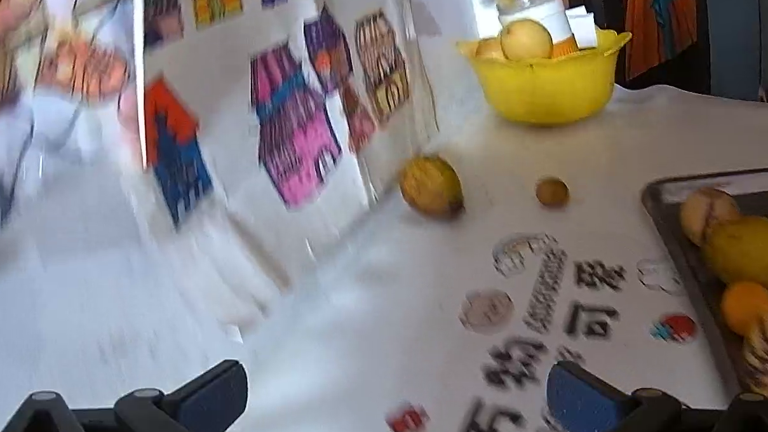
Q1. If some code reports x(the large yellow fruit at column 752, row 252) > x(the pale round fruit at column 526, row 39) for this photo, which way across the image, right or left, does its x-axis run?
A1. right

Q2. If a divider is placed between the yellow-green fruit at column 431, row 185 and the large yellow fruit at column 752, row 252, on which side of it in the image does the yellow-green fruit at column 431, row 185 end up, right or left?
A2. left

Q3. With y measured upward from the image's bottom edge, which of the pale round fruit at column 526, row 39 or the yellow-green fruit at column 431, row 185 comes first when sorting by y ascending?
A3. the yellow-green fruit

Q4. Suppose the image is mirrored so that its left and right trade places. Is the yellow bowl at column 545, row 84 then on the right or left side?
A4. left

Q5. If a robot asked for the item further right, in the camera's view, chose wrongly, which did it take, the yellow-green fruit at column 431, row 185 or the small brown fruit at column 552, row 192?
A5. the yellow-green fruit

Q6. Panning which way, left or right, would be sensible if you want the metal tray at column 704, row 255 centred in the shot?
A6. right

